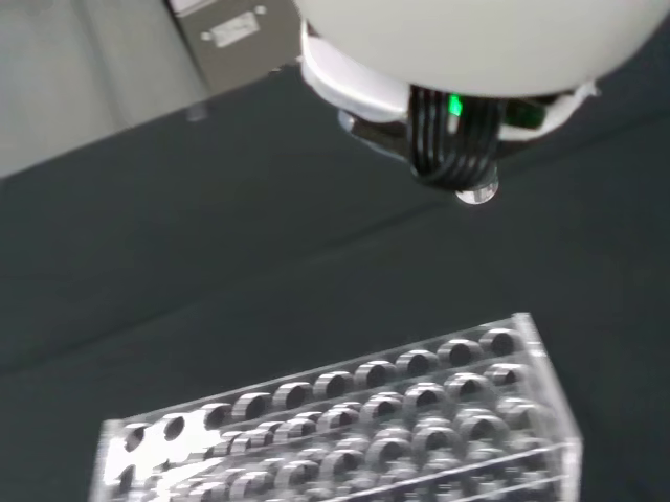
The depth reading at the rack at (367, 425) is 40.9 cm.
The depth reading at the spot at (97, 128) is 134.1 cm.
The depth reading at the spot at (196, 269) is 56.8 cm.
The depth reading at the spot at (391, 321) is 47.6 cm.
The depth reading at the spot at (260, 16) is 197.6 cm.
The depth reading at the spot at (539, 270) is 47.7 cm.
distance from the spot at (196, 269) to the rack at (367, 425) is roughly 23.6 cm
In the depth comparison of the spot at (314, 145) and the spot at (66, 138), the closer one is the spot at (314, 145).
